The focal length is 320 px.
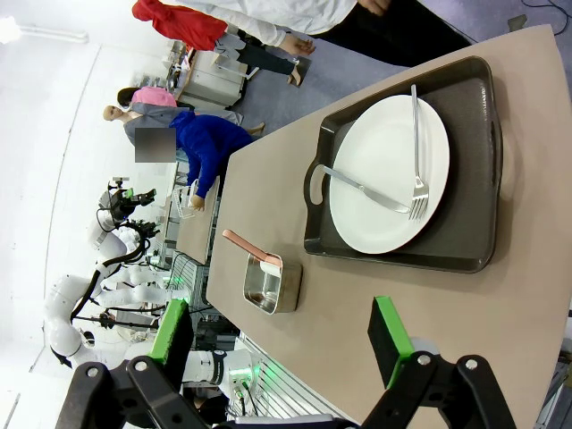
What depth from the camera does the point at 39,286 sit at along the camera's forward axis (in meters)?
3.596

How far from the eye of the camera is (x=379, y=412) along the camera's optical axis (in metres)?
0.081

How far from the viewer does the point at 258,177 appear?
3.245 feet

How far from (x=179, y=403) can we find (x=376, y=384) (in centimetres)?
44.4

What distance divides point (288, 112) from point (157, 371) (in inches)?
121.03

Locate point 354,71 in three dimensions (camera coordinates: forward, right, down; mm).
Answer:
(2125, 486, -1063)

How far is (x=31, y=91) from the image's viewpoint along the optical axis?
358.6 centimetres

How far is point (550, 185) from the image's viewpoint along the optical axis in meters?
0.275

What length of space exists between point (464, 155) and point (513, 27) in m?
1.330

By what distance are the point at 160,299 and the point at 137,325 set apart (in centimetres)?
53.0

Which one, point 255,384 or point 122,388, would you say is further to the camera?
point 255,384

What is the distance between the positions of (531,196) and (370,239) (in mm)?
253

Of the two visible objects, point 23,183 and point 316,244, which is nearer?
point 316,244

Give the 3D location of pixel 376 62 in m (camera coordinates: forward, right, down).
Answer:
(1.908, 0.594, -1.042)

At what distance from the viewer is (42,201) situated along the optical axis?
12.121ft

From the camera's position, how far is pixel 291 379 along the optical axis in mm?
884

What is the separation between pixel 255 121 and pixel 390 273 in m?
3.559

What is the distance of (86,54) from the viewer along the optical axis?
4025 mm

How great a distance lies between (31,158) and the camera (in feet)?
11.875

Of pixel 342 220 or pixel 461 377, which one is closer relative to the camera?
pixel 461 377

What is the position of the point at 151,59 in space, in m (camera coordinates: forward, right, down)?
(4.581, -2.231, -2.657)

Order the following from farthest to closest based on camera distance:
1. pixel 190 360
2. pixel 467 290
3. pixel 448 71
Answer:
pixel 190 360, pixel 448 71, pixel 467 290

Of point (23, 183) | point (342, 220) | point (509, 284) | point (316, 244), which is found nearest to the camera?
point (509, 284)
